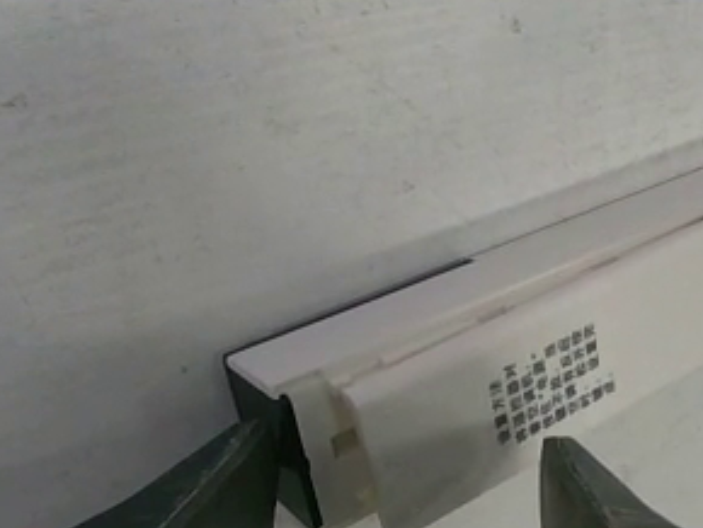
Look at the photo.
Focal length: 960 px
distance camera pixel (464, 359)
In inches, please. No need to be exact. Reply in plain English. Answer: Looks like 6 inches.
Measure how far pixel (103, 328) and pixel (464, 359) are from each other. In inches, please. No need to be exact. Reply in plain English. Answer: Estimated: 2 inches.
If you measured straight from pixel (486, 400) to pixel (357, 500) with a ruler, what would you get? In inches, please. No need to be exact. Reply in plain English. Answer: Approximately 1 inch.
